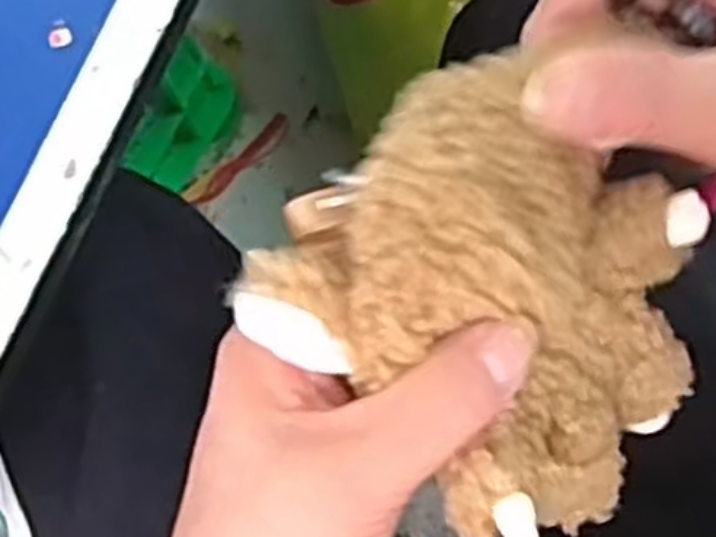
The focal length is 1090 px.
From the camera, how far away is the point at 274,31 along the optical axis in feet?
3.136

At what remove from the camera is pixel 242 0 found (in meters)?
0.951

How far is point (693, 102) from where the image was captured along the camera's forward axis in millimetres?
256

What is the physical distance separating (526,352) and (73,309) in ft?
0.686

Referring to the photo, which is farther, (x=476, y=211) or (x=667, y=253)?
(x=667, y=253)

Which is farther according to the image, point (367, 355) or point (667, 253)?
point (667, 253)

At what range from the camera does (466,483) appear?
25.9cm

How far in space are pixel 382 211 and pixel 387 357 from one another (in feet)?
0.118

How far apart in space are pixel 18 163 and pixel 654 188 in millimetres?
208

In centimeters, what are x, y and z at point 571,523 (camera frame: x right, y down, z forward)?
(5.8, 6.9, 29.2)

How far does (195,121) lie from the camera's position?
89.7 cm

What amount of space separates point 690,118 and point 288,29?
2.407 feet

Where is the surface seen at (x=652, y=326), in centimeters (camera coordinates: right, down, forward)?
(8.0, 1.6, 29.5)

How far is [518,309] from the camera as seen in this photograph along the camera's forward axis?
0.263 m

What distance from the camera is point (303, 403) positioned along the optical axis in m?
0.276

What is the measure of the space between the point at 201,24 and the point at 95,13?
59.3cm

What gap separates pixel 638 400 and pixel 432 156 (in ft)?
0.331

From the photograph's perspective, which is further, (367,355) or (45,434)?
(45,434)

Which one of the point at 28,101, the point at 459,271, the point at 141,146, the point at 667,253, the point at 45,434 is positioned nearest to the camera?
the point at 459,271

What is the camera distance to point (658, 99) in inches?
10.11

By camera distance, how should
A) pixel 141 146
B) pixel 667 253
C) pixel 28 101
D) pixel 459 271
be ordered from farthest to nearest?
pixel 141 146
pixel 28 101
pixel 667 253
pixel 459 271

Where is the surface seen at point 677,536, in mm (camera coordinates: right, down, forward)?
(132, 110, 445)

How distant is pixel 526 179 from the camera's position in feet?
0.861
